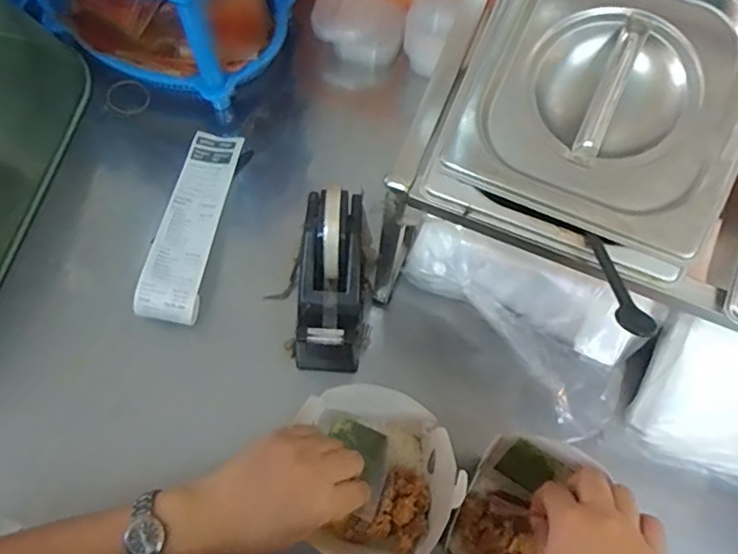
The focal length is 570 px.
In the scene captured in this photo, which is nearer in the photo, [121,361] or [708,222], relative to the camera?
[708,222]

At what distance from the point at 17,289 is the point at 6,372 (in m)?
0.086

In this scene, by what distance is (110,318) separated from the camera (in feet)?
1.988

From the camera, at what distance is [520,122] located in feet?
1.204

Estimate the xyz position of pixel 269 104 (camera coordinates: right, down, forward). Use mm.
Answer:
(-128, -221, 729)

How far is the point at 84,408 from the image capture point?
2.019 feet

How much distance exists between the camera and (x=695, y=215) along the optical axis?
13.56 inches

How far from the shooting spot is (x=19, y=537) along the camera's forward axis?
1.163 ft

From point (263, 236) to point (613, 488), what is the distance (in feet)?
1.839

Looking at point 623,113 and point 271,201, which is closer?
point 623,113

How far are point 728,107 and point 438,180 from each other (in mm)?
174

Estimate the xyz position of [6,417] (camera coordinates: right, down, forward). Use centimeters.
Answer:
(-37.3, 14.4, 56.8)

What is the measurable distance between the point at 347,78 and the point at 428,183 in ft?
1.325

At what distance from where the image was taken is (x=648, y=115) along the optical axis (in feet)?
1.192

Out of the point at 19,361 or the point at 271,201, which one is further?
the point at 271,201

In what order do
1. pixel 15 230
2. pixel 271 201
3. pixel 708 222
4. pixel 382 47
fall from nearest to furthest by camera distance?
pixel 708 222 < pixel 15 230 < pixel 382 47 < pixel 271 201

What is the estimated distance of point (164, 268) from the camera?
54.2cm

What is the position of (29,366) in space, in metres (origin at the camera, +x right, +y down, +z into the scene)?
(-0.350, 0.093, 0.572)

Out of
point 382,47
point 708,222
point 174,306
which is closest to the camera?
point 708,222

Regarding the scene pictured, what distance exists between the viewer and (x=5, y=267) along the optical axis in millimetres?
586

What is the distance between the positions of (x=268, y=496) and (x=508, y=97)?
29.5 cm

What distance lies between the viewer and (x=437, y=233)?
528 mm

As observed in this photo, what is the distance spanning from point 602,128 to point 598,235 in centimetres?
7.0
